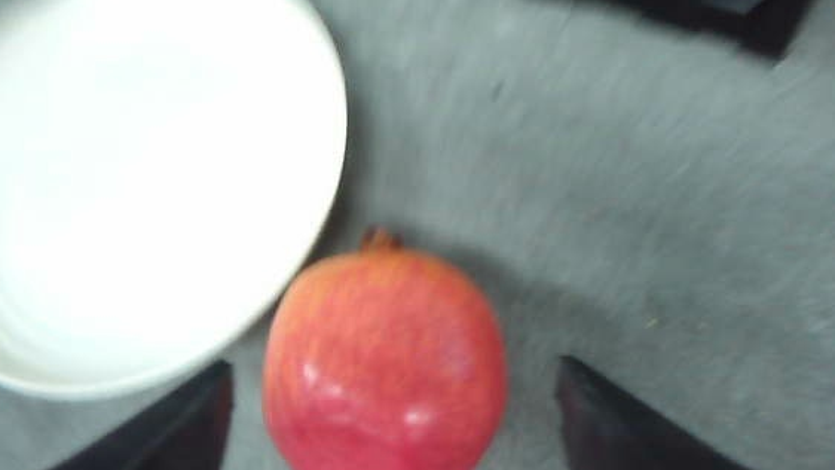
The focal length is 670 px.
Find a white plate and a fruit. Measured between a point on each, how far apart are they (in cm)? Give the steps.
White plate: pixel (128, 155), depth: about 30.8 cm
Fruit: pixel (385, 388), depth: about 17.9 cm
Difference in the image plane: about 14.0 cm
Depth difference = 30.8 - 17.9 = 12.9 cm
Total distance = sqrt(difference in the image plane^2 + depth difference^2) = sqrt(14.0^2 + 12.9^2) = 19.0 cm
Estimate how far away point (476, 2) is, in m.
0.299
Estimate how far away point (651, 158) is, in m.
0.259
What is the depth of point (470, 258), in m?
0.261
